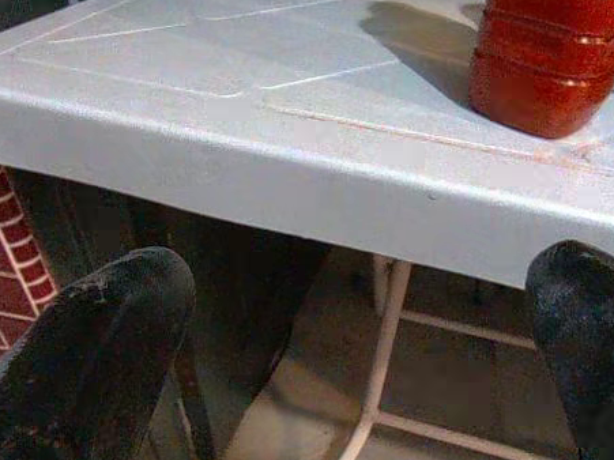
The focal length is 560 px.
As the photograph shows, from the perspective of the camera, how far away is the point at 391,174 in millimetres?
212

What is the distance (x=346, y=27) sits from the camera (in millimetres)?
347

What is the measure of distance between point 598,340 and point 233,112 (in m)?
0.198

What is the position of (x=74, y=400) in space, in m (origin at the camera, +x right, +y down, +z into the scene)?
(-0.026, 0.019, 0.061)

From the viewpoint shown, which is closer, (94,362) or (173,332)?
(94,362)

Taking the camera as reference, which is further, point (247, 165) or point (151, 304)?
point (247, 165)

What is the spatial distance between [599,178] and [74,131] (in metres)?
0.224

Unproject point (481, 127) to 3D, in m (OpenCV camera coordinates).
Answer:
(0.076, -0.045, 0.243)

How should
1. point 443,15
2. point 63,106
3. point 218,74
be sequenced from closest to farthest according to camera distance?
point 63,106
point 218,74
point 443,15

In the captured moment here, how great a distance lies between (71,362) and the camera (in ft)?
0.210

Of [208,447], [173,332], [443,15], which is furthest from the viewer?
[208,447]

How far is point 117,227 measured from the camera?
45.9cm

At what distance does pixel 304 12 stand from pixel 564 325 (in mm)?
330

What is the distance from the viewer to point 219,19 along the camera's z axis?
0.357 metres

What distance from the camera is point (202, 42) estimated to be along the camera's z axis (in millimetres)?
320

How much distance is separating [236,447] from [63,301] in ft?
2.838

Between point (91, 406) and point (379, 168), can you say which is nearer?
point (91, 406)

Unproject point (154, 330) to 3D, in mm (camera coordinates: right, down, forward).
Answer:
(-23, 15, 84)

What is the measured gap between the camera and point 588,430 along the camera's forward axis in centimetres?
7.7

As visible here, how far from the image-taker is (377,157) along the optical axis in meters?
0.220

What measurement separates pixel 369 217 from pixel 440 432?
61.2 centimetres

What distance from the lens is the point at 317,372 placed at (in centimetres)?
97.5

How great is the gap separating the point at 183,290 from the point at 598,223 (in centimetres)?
15.6
